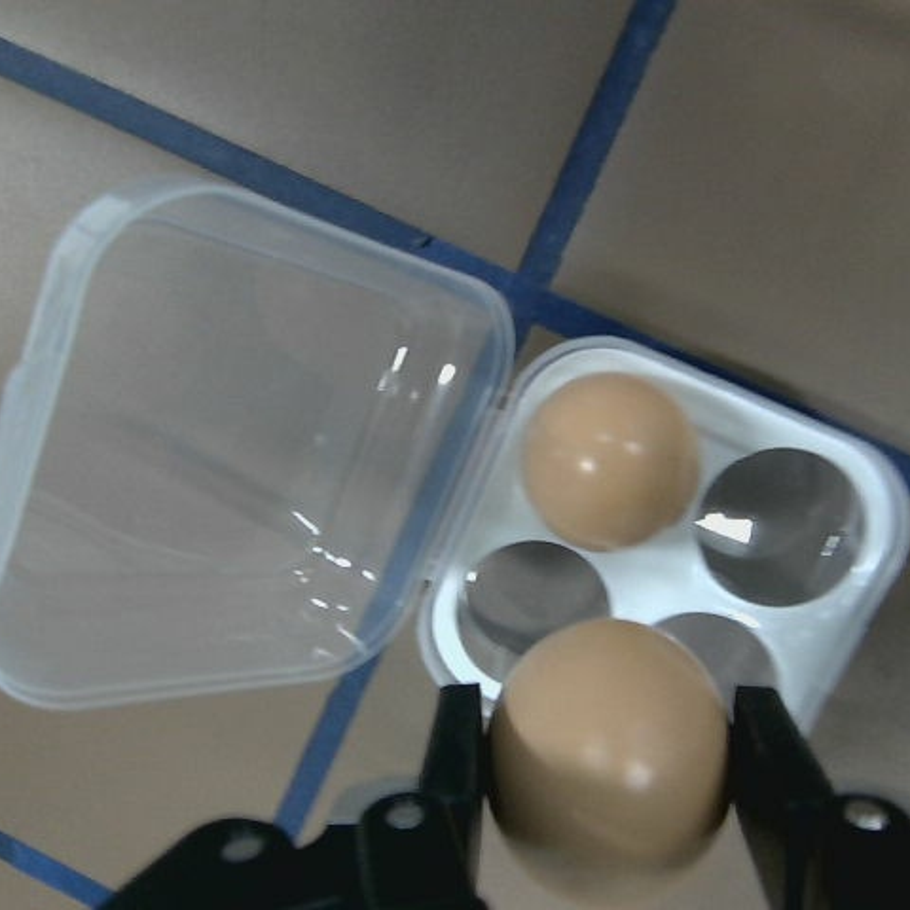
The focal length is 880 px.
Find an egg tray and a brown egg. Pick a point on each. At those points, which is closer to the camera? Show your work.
Egg tray: at (791, 649), depth ≈ 23.9 cm
Brown egg: at (611, 715), depth ≈ 13.2 cm
Compare the depths: 13.2 < 23.9
Closer: brown egg
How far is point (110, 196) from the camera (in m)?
0.257
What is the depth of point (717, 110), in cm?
24.4
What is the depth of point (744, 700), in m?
0.143
